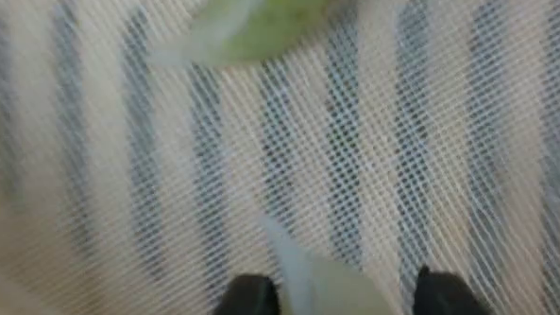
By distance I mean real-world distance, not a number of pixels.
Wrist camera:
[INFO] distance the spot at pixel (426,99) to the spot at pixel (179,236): 5.0 centimeters
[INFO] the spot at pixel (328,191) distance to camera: 15.2 centimeters
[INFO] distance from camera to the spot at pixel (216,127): 15.2 centimeters
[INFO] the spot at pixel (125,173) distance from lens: 15.4 centimeters
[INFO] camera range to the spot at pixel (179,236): 15.4 centimeters
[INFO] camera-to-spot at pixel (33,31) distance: 15.0 centimeters
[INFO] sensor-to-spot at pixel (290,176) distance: 15.2 centimeters
